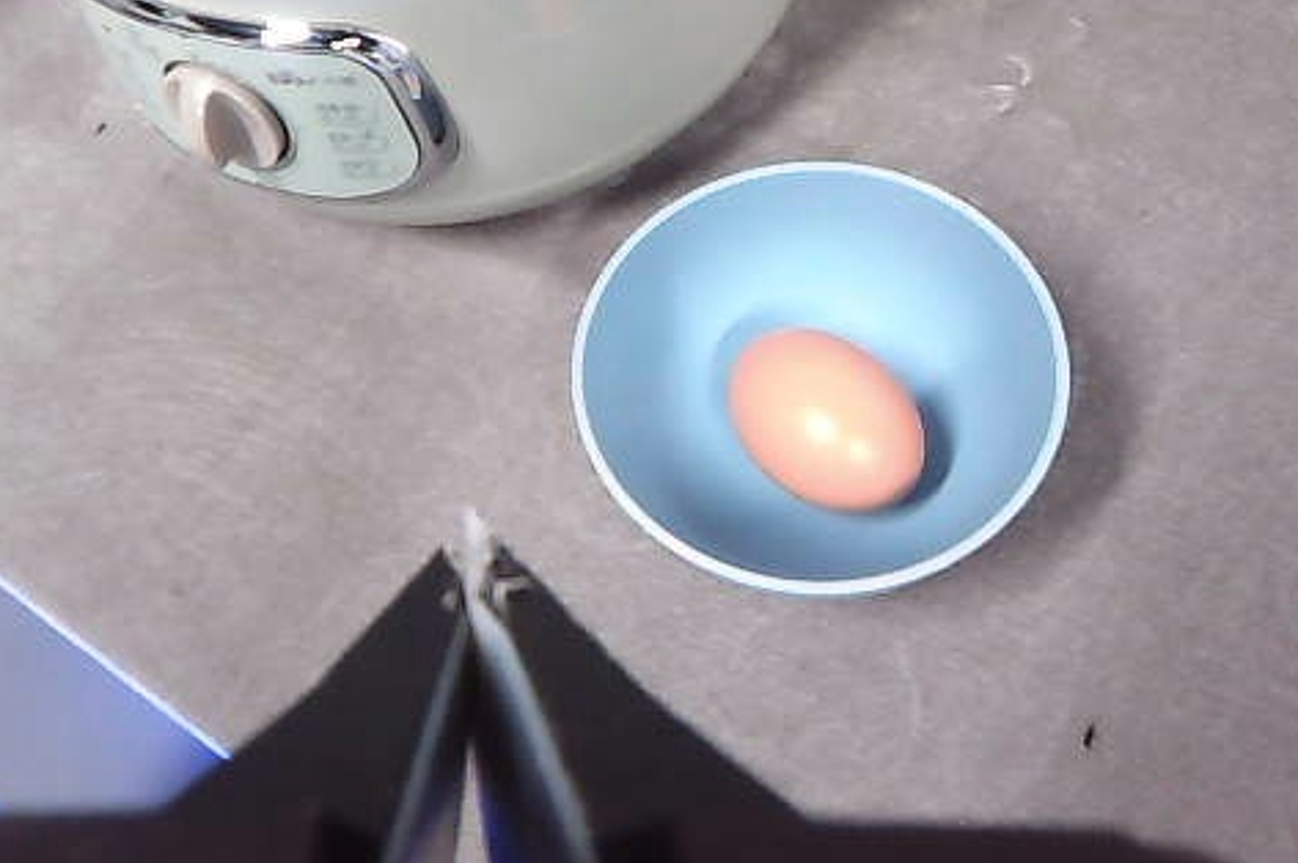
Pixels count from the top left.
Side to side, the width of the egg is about 5.7 centimeters.
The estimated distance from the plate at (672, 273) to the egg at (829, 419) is 6.1 centimeters.
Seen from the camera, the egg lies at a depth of 32.4 centimeters.
